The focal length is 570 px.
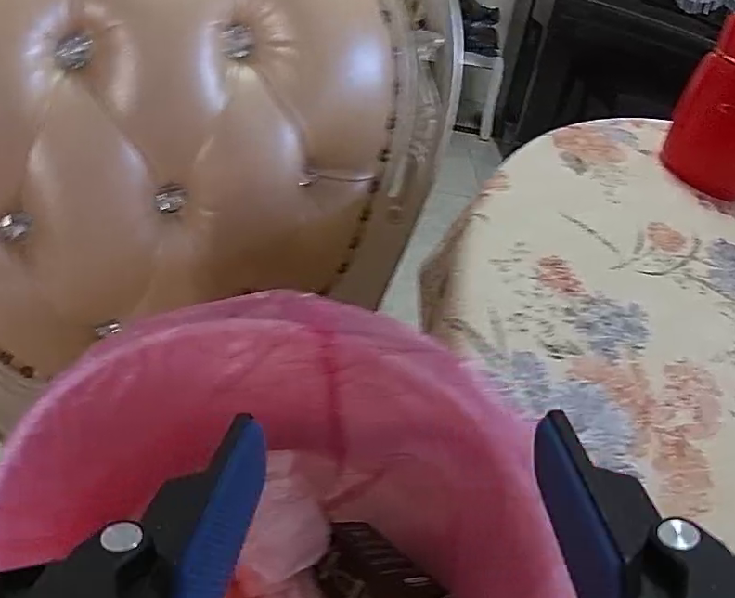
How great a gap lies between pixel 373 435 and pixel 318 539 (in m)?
0.071

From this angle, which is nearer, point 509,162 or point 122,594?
point 122,594

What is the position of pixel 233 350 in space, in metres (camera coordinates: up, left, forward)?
(-0.026, 0.067, 0.280)

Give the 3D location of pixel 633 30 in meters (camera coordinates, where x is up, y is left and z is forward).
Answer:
(1.114, -1.091, 2.002)

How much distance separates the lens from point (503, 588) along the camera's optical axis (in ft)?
0.751

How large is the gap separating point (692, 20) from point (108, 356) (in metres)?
2.701

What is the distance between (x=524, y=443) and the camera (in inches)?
9.05

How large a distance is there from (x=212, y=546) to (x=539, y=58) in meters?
2.410

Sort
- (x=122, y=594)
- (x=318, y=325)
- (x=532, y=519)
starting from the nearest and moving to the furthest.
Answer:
(x=122, y=594) → (x=532, y=519) → (x=318, y=325)

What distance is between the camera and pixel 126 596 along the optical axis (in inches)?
2.76

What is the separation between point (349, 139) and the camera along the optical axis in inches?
18.95

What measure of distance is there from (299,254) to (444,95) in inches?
7.86

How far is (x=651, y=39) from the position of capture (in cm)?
201.4

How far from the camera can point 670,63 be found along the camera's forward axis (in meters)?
2.076

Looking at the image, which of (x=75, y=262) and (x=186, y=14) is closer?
(x=186, y=14)

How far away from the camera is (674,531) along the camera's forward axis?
75 millimetres

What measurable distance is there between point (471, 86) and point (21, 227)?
2.432m

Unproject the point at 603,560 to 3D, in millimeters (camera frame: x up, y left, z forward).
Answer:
(-42, -37, 79)

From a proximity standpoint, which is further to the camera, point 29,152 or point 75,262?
point 75,262

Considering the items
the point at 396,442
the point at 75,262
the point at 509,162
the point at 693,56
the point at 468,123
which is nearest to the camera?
the point at 396,442

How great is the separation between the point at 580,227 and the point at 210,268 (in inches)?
12.89

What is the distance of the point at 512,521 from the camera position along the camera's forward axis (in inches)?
8.88

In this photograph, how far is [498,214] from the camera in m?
0.490
